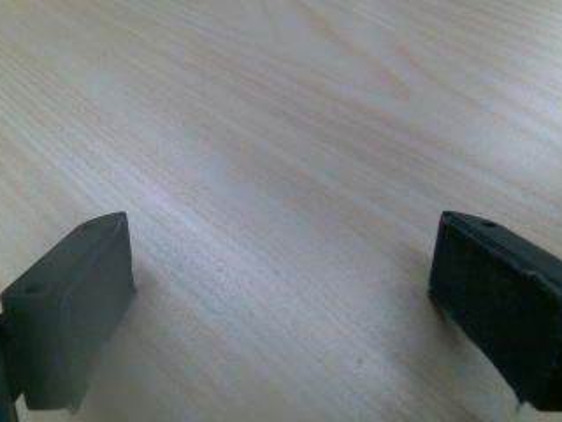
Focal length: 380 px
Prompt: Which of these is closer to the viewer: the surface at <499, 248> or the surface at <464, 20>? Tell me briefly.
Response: the surface at <499, 248>

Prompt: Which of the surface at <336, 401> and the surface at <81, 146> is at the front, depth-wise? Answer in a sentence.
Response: That would be the surface at <336, 401>.

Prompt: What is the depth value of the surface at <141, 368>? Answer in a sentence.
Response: The depth is 3.6 inches.

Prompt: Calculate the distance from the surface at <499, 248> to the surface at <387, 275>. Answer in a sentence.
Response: My estimate is 1.4 inches.

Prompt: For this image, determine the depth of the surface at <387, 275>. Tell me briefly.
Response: About 4.2 inches.

